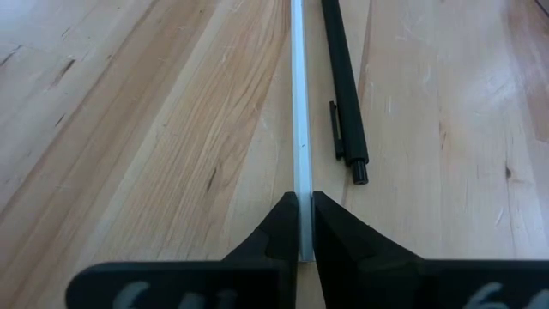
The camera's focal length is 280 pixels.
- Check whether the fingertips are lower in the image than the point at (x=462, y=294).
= no
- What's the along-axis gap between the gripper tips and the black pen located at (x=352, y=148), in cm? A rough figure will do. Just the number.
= 1
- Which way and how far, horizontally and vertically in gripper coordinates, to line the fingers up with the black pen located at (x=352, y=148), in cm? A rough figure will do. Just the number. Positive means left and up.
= [-2, 2]
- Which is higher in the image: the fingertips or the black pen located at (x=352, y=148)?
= the black pen located at (x=352, y=148)
